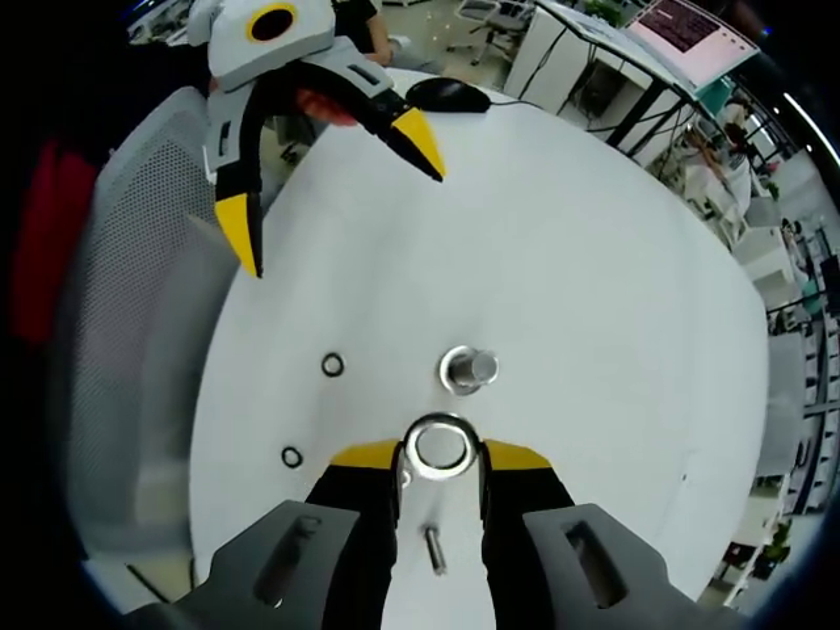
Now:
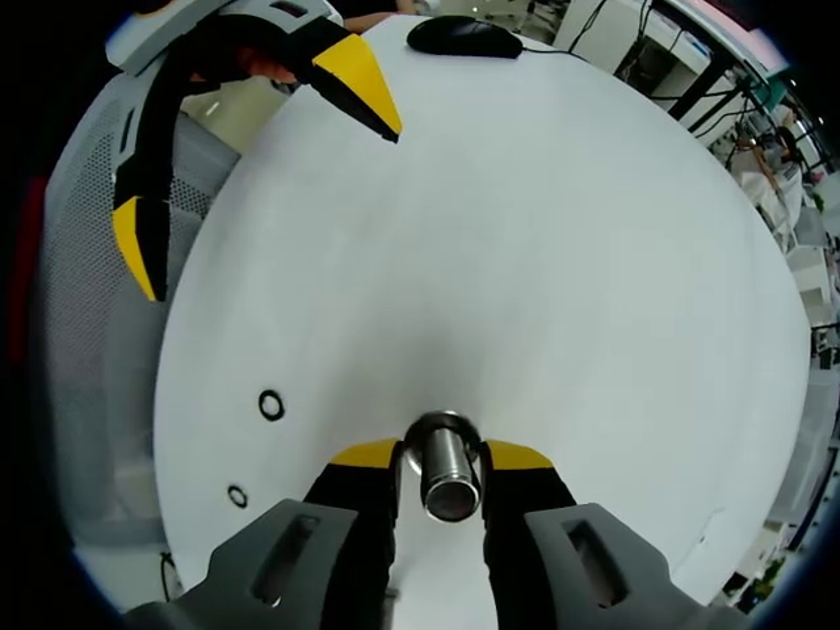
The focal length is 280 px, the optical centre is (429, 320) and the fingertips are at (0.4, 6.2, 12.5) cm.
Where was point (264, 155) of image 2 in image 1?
[309, 180]
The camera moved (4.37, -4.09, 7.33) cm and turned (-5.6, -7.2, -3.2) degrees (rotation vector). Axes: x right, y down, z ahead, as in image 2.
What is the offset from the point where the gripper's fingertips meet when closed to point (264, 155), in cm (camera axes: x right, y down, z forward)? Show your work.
Same point in image 1: (309, 180)
Lens distortion: too large to triangulate
Depth by eye ~ 15.5 cm
Right of the camera ~ -12.4 cm
Down from the camera ~ -12.4 cm
Offset = (right, down, depth) - fingertips = (-12.4, -12.4, 15.5) - (0.4, 6.2, 12.5) = (-12.8, -18.6, 3.0) cm
Between the fingers? no
